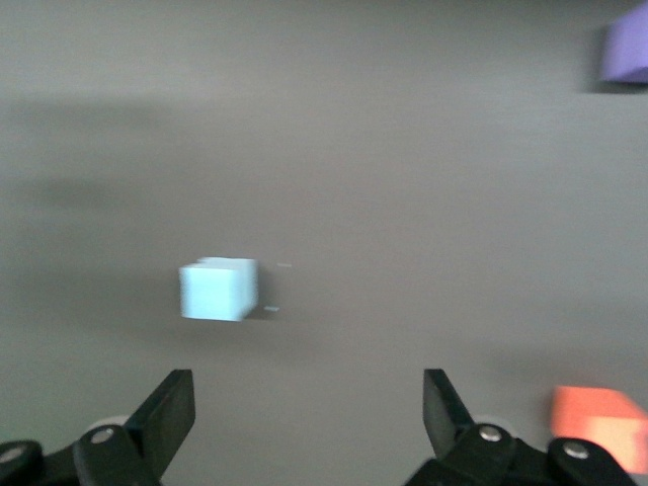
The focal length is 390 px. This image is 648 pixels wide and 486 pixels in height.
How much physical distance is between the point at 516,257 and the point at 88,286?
546 mm

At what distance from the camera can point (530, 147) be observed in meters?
0.435

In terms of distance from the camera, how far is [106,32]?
46.4 centimetres

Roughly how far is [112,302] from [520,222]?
0.524 m

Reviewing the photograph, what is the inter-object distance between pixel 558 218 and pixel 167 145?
1.541 feet

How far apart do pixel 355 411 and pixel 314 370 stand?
0.255 ft

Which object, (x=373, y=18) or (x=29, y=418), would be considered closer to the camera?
(x=373, y=18)

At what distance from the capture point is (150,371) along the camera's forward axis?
1.742 ft

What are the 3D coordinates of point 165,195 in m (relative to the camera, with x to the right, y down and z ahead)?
(-0.202, -0.061, 0.489)

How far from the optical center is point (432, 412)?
0.136 meters

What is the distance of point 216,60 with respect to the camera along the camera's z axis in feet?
1.495

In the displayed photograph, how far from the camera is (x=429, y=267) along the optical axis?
469 millimetres

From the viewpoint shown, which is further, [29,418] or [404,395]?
[29,418]

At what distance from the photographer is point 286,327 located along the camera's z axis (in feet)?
1.643

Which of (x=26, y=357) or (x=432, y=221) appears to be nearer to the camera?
(x=432, y=221)

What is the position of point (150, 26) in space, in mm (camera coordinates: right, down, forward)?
(-208, -257, 457)

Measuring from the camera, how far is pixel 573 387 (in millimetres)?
473

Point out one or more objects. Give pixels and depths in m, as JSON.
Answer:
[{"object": "orange block", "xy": [597, 420], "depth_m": 0.416}]
